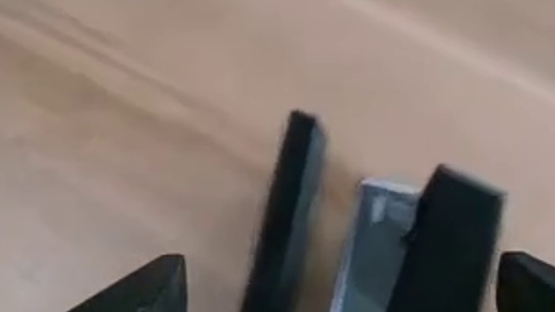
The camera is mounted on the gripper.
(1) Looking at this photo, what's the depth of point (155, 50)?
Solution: 19.1 centimetres, roughly.
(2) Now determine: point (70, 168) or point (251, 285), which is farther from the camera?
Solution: Point (70, 168), it's more distant.
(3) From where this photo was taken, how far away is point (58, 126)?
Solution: Somewhere near 18.4 centimetres.
